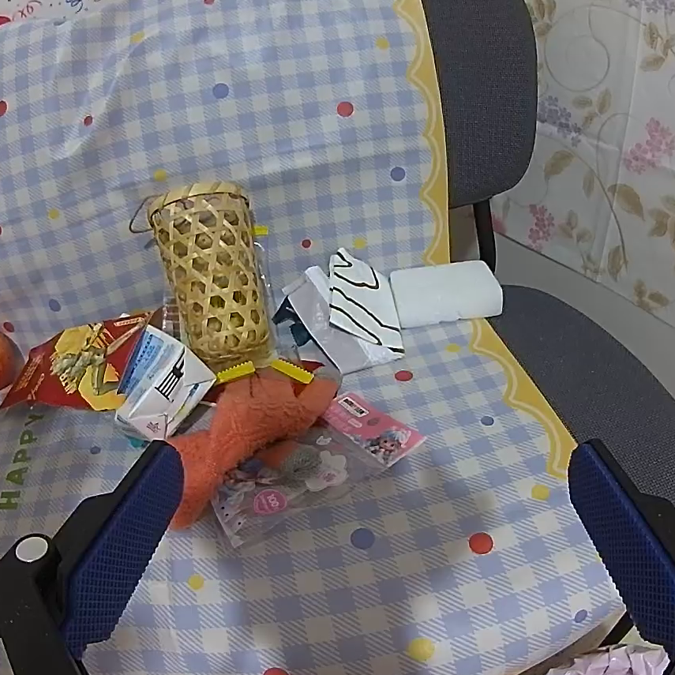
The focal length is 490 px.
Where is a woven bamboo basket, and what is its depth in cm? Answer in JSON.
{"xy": [203, 225], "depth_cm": 36.4}
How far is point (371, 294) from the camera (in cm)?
47.0
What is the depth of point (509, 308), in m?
0.475
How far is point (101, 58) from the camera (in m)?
0.351
